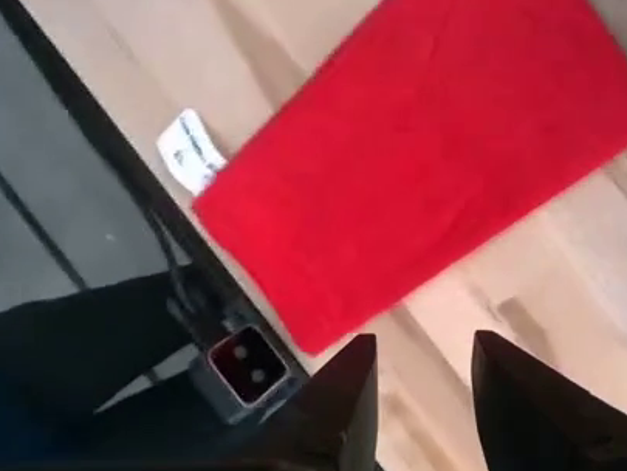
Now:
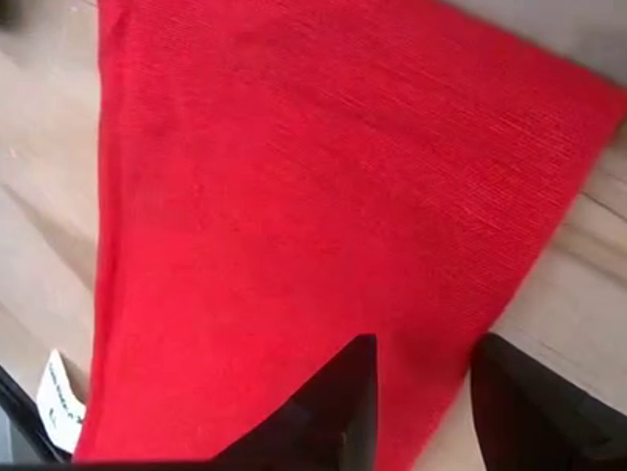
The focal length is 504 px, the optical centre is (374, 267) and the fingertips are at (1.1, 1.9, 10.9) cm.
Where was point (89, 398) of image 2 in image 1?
[229, 156]
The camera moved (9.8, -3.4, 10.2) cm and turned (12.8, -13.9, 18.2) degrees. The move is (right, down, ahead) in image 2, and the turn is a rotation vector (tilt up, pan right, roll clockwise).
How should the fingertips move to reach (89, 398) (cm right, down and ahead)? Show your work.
In image 1: (229, 156)
Lens distortion: small
Corrected for the turn = (229, 156) rotated by (-12.8, 13.9, -18.2) degrees = (347, 300)
Shift in x = 347 − 89 = 258 px
Pixels from centre = 347 − 374 = -27 px
Depth = (focal length × move right − pixels from centre × move ahead) / shift = (504 × 9.8 − (-27) × 10.2) / 258 = (4939.2 − (-275.4)) / 258 = 5214.6 / 258 = 20.2 cm
Right of the camera ≈ -11.6 cm
Down from the camera ≈ 5.3 cm
Offset = (right, down, depth) − fingertips = (-11.6, 5.3, 20.2) − (1.1, 1.9, 10.9) = (-12.7, 3.4, 9.3) cm
Between the fingers? no
